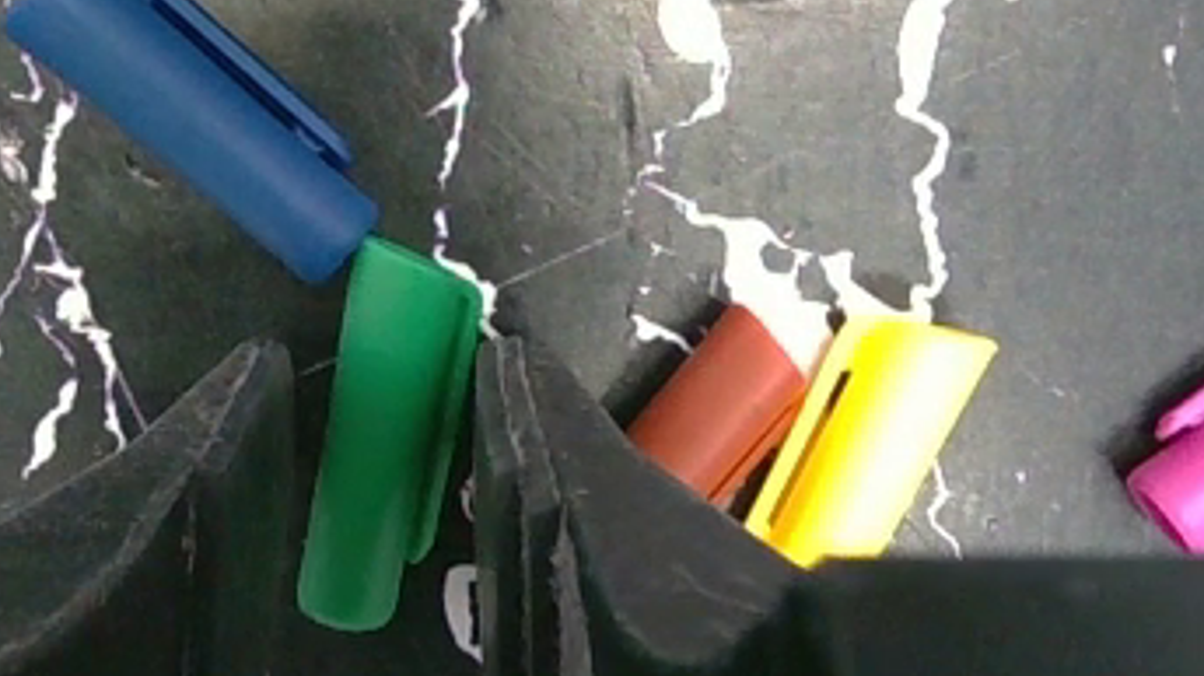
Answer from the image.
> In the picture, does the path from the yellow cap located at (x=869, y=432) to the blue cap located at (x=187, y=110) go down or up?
up
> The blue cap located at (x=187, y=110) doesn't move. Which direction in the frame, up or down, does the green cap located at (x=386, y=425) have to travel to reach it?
up
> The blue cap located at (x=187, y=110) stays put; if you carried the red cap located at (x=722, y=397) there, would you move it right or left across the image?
left
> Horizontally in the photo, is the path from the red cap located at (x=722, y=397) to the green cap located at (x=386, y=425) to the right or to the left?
left
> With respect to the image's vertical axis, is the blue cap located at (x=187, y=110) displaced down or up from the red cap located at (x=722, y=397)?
up
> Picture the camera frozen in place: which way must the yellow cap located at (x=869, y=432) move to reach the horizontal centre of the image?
left
